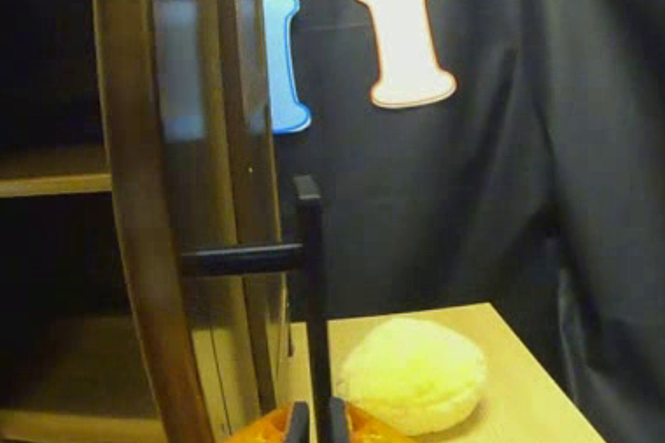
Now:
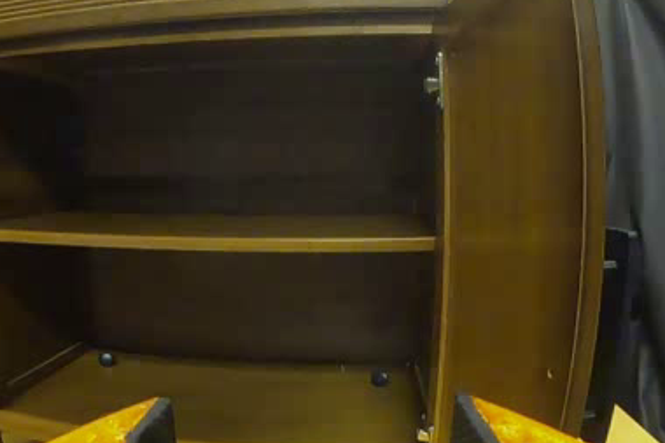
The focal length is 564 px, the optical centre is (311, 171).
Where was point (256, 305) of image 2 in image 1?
[104, 249]
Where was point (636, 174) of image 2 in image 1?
[543, 78]
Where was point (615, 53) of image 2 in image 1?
out of view
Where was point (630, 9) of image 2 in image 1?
out of view
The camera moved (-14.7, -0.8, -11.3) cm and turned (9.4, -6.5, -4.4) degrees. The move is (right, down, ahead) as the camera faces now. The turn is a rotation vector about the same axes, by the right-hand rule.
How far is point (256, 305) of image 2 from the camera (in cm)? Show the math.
In image 1: (104, 249)
Lens distortion: too large to triangulate
Depth ≈ 93.8 cm
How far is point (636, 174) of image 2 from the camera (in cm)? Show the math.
In image 1: (543, 78)
Lens distortion: too large to triangulate
Depth ≈ 123.0 cm
